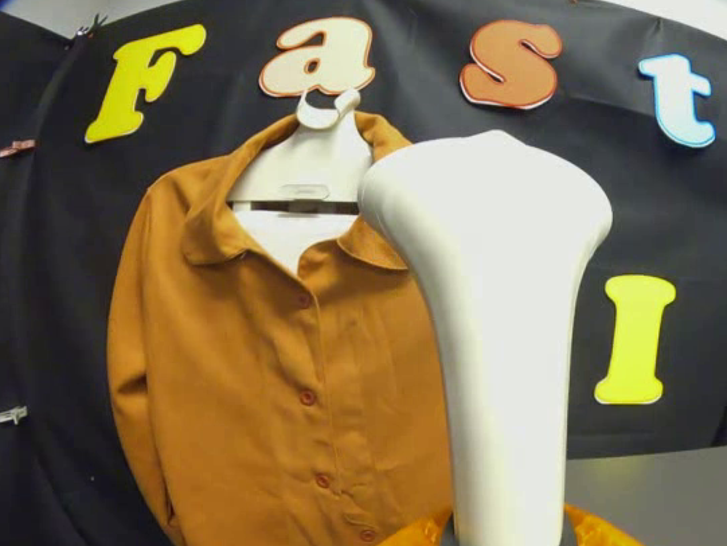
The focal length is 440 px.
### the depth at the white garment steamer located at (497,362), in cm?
10.4 centimetres

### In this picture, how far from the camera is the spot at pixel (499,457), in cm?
9.8 centimetres

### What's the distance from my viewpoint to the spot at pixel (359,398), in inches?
14.7 inches

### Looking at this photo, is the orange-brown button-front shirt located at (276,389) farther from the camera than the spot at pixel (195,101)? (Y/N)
N

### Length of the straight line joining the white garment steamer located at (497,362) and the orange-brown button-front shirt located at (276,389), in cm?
31.8 centimetres

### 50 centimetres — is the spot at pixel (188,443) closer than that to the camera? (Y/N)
Y

